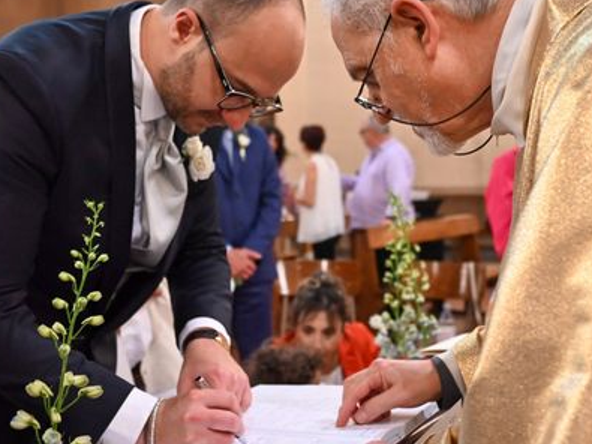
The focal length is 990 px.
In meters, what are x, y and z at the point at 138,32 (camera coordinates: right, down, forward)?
(-0.29, -0.35, 1.85)

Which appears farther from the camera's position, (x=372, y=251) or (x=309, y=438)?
(x=372, y=251)

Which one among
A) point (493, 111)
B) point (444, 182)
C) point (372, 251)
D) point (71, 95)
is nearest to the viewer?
point (493, 111)

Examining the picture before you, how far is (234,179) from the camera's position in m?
4.83

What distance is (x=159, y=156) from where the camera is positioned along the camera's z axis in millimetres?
1876

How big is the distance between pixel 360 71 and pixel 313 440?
570 mm

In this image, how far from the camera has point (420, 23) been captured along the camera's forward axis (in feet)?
4.58

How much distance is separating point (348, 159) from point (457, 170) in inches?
62.2

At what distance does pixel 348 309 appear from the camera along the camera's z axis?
4.35 meters

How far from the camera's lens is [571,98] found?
3.61 ft

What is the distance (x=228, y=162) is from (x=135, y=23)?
294 centimetres

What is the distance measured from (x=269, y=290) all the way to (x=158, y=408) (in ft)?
11.6

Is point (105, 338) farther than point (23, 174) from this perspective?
Yes

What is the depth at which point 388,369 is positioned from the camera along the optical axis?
1629 millimetres

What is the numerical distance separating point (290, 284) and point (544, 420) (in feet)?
14.9

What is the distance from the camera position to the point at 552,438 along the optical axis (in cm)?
99

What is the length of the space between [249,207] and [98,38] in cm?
311

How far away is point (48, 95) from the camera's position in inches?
65.4

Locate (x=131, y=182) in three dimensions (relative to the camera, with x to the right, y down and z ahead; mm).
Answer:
(-286, -69, 1731)

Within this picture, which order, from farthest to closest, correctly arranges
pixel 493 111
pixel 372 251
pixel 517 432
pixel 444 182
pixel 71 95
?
pixel 444 182
pixel 372 251
pixel 71 95
pixel 493 111
pixel 517 432

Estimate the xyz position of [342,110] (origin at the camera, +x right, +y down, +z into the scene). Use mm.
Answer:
(610, -1465, 13013)

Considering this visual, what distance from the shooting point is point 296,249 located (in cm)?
934

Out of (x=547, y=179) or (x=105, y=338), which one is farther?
(x=105, y=338)
